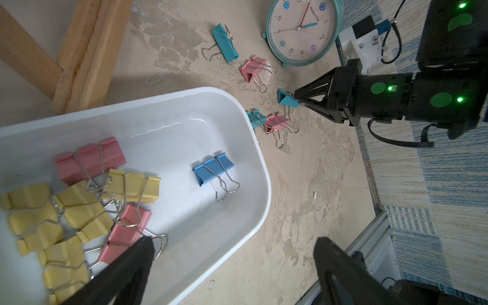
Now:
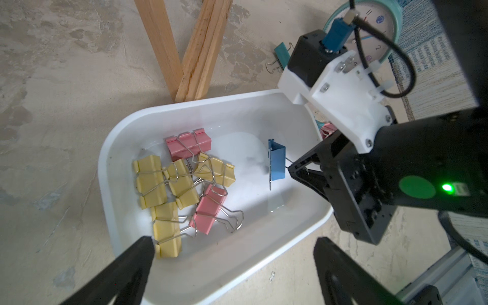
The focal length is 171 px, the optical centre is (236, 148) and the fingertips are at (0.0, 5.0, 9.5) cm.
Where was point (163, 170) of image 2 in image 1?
[53, 199]
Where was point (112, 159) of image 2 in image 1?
out of view
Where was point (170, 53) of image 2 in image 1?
[17, 45]
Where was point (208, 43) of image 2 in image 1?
[100, 25]
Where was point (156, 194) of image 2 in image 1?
[39, 237]
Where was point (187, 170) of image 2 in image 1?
[91, 194]
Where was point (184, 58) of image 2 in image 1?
[62, 46]
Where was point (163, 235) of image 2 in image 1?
[58, 282]
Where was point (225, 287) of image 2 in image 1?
out of view
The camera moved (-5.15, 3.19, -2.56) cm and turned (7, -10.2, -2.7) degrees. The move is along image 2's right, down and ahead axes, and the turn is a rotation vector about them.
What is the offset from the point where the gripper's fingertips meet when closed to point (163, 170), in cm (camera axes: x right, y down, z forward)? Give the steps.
In image 1: (53, 199)
Lens distortion: small
Without the rotation = (53, 199) rotated by (-7, 10.2, 2.7) degrees = (101, 206)
Shift in x = 101 - 163 = -62 px
Pixels from centre = 101 - 236 = -135 px
Depth = (focal length × move right - pixels from centre × move ahead) / shift = (171 × (-5.15) - (-135) × (-2.56)) / (-62) = (-880.65 - 345.6) / (-62) = -1226.25 / (-62) = 19.8 cm
Right of the camera ≈ -8.4 cm
Down from the camera ≈ 2.4 cm
Offset = (right, down, depth) - fingertips = (-8.4, 2.4, 19.8) - (0.0, 5.0, 9.5) = (-8.4, -2.6, 10.3) cm
Would closing now pinch that exact spot? no
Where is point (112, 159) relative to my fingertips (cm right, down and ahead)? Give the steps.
In image 1: out of view, so can't triangulate
Depth by eye ≈ 14.4 cm
Right of the camera = (x - centre x) × depth / focal length = (112 - 236) × 14.4 / 171 = -10.4 cm
Down from the camera = (y - centre y) × depth / focal length = (159 - 148) × 14.4 / 171 = 0.9 cm
Offset = (right, down, depth) - fingertips = (-10.4, 0.9, 14.4) - (0.0, 5.0, 9.5) = (-10.4, -4.1, 4.9) cm
Would closing now pinch that exact spot? no
